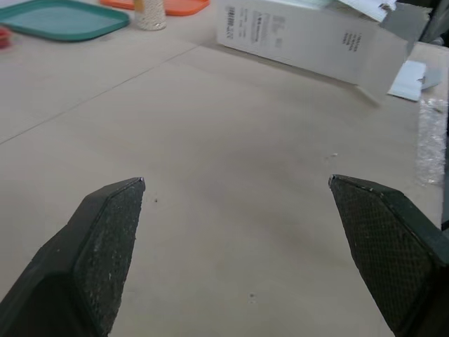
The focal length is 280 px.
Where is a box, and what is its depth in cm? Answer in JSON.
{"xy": [358, 42], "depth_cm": 36.8}
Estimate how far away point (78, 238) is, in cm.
6.0
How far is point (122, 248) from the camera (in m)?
0.076
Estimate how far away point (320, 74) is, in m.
0.414
